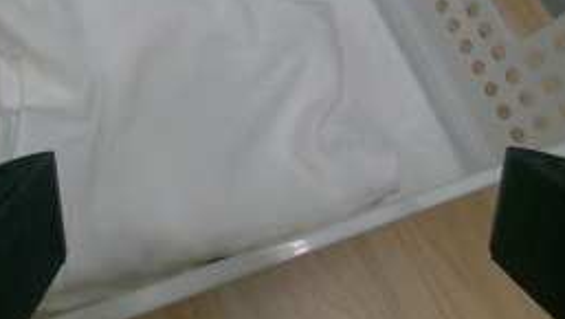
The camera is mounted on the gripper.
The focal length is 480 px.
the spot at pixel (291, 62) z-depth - 21 centimetres.
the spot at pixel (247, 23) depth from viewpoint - 21 centimetres.
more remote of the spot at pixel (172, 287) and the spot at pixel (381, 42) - The spot at pixel (381, 42).
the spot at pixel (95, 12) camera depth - 21 centimetres.
